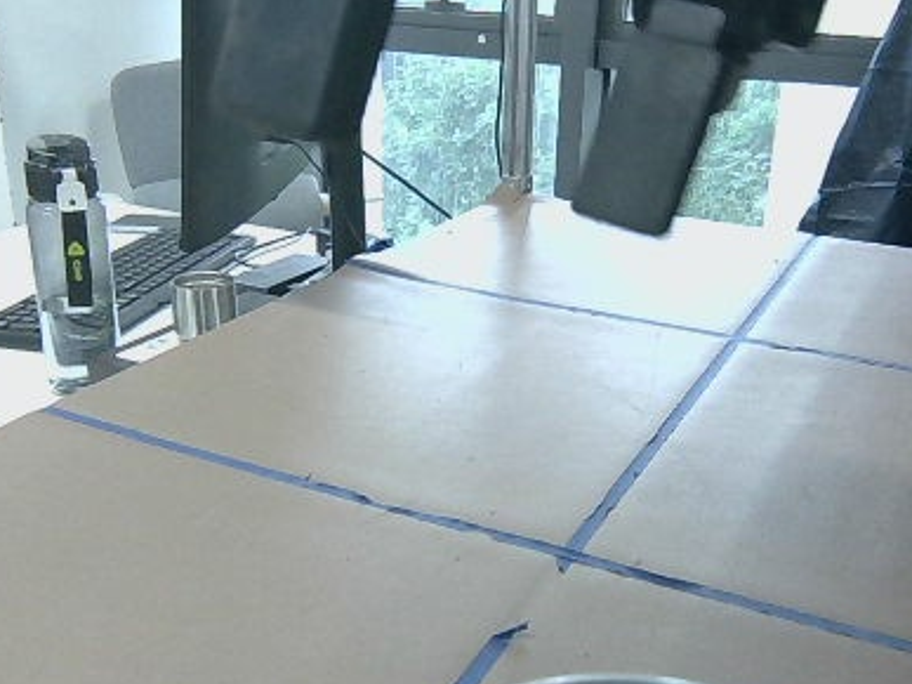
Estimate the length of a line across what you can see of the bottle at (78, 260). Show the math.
True span: about 6.4 cm
Edge pixels: (34, 266), (109, 257)
Span in the image = sqrt((109 - 34)^2 + (266 - 257)^2) = 76 px
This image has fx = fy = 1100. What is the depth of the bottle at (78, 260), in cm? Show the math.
Distance from the camera = focal length * true span / span in the image = 1100 * 6.4 / 76 = 92.6 cm
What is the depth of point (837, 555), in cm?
63.0
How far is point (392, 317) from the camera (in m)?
0.984
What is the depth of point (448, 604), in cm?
57.2
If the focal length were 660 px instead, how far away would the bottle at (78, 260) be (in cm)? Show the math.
Distance from the camera = focal length * true span / span in the image = 660 * 6.4 / 76 = 55.6 cm
